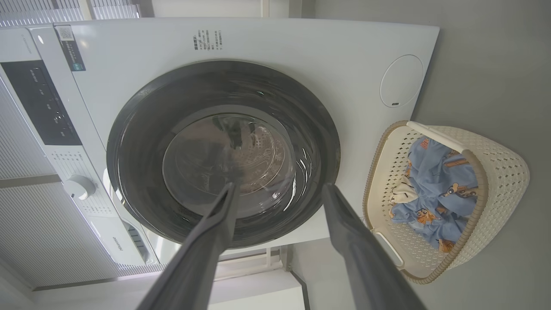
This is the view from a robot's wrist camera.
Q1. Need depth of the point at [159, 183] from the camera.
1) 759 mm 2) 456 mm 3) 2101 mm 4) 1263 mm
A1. 2

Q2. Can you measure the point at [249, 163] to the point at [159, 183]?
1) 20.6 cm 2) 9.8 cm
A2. 1

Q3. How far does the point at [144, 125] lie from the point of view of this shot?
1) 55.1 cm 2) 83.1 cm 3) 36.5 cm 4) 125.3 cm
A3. 3

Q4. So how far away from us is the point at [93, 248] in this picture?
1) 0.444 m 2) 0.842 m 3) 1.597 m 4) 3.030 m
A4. 3

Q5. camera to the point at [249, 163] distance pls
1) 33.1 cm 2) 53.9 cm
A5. 2

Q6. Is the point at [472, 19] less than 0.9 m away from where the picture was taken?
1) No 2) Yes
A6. 2

